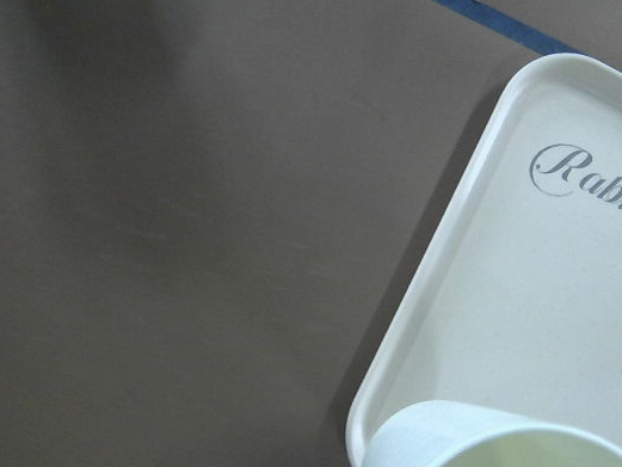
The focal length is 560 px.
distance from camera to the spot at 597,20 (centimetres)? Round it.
27 centimetres
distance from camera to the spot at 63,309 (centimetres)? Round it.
25 centimetres
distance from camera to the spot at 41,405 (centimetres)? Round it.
25 centimetres
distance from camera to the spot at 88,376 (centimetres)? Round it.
25 centimetres
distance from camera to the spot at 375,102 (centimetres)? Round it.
26 centimetres
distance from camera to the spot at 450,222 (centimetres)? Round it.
26 centimetres
